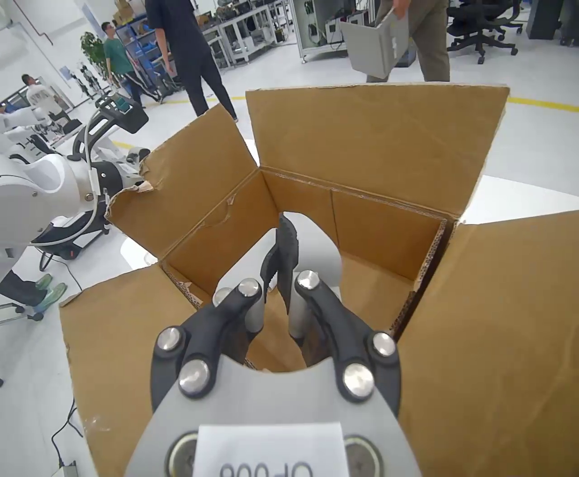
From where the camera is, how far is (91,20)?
13.598 feet

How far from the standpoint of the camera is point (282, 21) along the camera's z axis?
4.38 meters

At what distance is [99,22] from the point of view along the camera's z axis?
162.02 inches

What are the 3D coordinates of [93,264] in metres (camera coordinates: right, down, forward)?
(-1.453, 0.273, 1.629)

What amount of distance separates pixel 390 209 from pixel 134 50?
6736 mm

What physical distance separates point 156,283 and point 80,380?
0.12 meters

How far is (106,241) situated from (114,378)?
2097 millimetres

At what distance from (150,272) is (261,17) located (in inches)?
226.44

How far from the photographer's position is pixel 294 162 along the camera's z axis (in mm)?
338

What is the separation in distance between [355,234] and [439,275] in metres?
0.18

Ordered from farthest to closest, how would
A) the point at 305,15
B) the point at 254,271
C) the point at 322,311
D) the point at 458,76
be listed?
the point at 305,15, the point at 458,76, the point at 254,271, the point at 322,311

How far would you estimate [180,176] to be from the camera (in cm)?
30.5

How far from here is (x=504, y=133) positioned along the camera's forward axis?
128.0 centimetres

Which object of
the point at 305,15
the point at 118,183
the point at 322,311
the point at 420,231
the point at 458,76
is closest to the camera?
the point at 322,311

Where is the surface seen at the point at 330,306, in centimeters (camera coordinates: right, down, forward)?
(1.7, 2.6, 7.4)

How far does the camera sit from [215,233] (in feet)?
1.22

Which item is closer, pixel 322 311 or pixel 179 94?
pixel 322 311

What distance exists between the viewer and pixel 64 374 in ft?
3.65

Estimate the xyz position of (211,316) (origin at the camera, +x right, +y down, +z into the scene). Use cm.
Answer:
(-2.3, 2.9, 7.2)

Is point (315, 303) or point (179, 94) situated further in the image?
point (179, 94)

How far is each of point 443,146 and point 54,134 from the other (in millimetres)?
4105

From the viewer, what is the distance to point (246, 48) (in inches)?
162.61

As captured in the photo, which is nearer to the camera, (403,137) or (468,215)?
(403,137)
